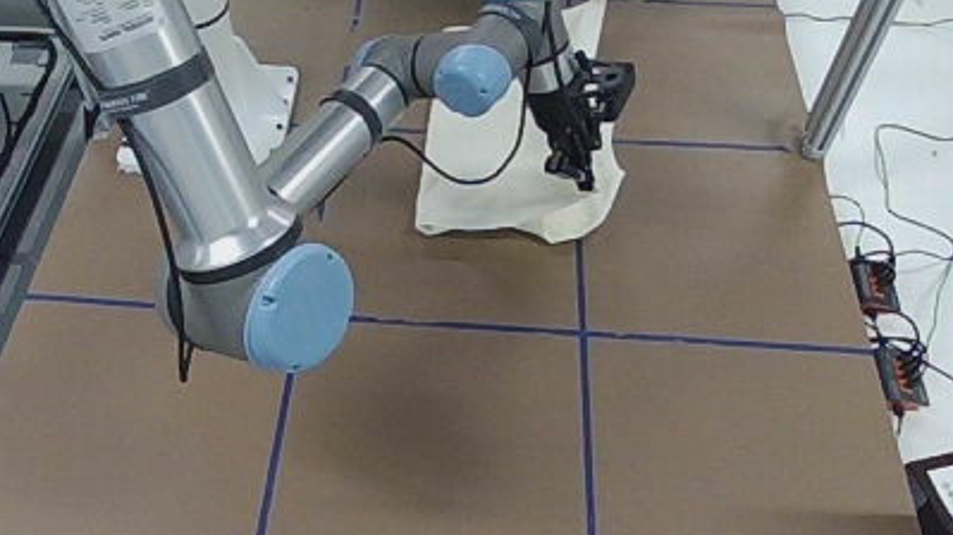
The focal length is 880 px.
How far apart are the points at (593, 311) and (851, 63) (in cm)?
52.5
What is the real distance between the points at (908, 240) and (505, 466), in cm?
86.8
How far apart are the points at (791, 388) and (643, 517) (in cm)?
29.5
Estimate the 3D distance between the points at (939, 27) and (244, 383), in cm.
161.8
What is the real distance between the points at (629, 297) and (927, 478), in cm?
45.1
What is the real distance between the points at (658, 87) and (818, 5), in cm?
58.3
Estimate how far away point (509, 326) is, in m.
1.245
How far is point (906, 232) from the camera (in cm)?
149.1
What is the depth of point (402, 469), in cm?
111.5
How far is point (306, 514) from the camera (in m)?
1.084
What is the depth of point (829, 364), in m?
1.214
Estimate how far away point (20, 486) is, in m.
1.102
